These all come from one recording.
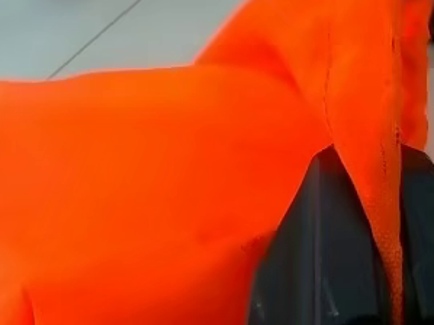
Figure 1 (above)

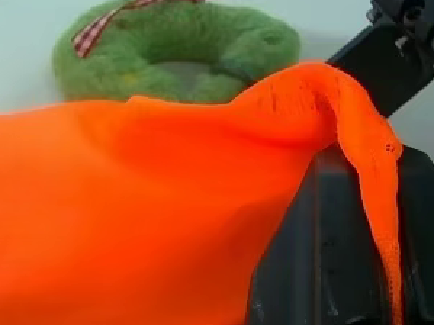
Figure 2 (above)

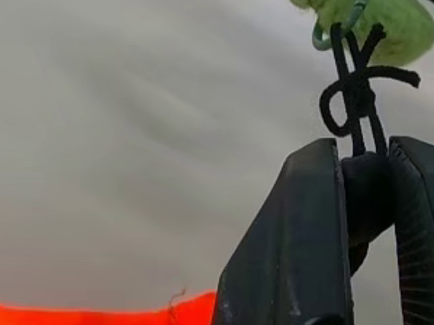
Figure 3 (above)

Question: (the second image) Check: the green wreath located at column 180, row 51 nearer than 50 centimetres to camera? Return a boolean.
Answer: true

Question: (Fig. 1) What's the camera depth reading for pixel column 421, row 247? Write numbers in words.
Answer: seven centimetres

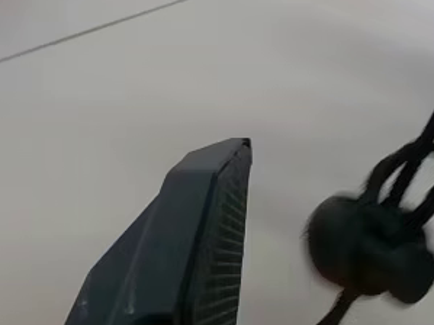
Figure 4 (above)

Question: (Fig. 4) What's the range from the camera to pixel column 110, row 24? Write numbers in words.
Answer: thirty-two centimetres

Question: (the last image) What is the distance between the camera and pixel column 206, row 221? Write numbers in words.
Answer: seven centimetres

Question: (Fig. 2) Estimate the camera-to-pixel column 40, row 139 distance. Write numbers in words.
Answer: fifteen centimetres

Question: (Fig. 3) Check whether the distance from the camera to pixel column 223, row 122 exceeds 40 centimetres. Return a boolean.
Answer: false

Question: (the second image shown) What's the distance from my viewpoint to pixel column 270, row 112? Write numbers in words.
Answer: eleven centimetres

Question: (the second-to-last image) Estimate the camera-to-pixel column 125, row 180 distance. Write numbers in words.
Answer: twenty-one centimetres

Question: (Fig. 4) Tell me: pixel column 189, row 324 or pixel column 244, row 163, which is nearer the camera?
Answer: pixel column 189, row 324

